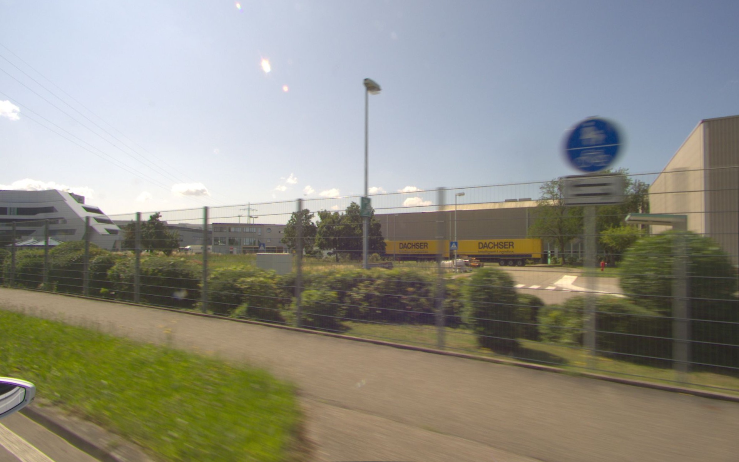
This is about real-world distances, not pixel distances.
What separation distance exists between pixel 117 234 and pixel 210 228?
11.9 feet

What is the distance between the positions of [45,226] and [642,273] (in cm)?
1540

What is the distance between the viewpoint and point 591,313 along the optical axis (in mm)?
6181

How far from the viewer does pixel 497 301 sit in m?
6.20

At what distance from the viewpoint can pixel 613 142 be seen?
13.5 ft

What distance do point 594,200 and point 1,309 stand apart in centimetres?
1033

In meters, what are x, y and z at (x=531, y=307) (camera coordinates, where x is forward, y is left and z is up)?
(8.65, -3.71, -1.52)

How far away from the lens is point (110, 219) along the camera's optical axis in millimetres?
9620

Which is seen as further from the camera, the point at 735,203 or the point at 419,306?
the point at 735,203

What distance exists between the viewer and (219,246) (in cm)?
737

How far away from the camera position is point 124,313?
7.62 m

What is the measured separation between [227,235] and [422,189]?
409 centimetres

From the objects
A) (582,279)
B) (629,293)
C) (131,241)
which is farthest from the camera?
(582,279)

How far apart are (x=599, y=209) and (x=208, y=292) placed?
689 centimetres

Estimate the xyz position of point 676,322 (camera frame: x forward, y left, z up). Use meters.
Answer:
(5.94, -4.81, -1.28)

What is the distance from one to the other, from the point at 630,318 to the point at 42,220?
15.5m

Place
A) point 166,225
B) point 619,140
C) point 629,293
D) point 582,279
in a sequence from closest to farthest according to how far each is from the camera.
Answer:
1. point 619,140
2. point 629,293
3. point 166,225
4. point 582,279

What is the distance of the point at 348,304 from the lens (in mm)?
9036

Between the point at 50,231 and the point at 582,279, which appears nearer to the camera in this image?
the point at 50,231

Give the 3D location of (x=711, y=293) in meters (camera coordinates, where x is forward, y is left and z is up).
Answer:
(5.65, -5.12, -0.80)

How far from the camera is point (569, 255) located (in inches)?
2674

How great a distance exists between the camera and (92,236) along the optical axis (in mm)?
10051

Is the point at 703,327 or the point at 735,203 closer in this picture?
the point at 703,327
